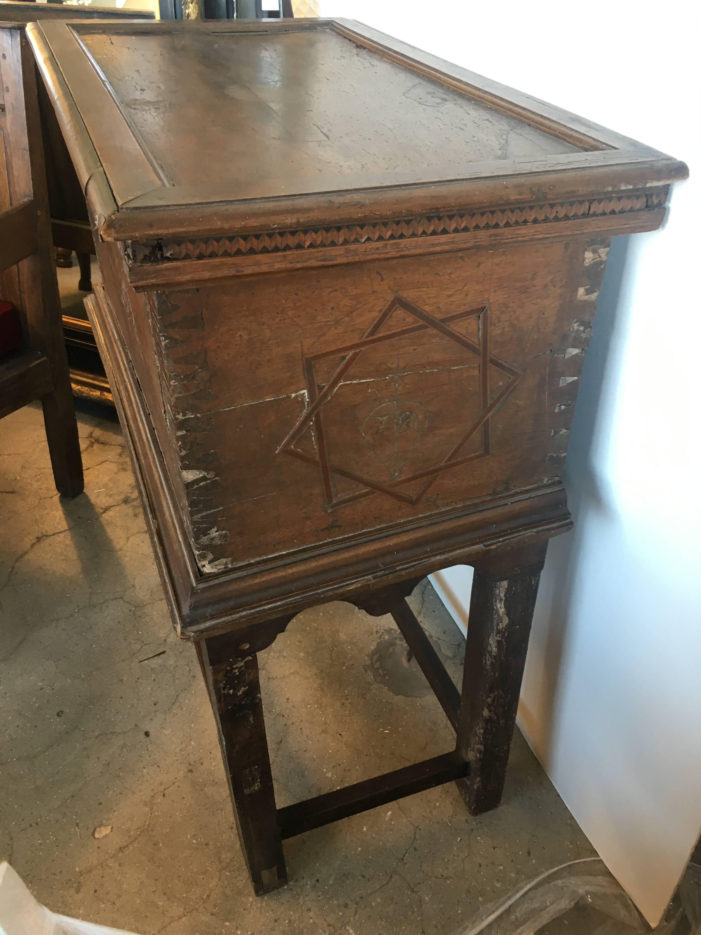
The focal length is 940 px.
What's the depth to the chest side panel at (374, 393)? 35.0 inches
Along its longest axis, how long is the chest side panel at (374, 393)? 15.9 inches
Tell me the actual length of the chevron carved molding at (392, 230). 17.6 inches
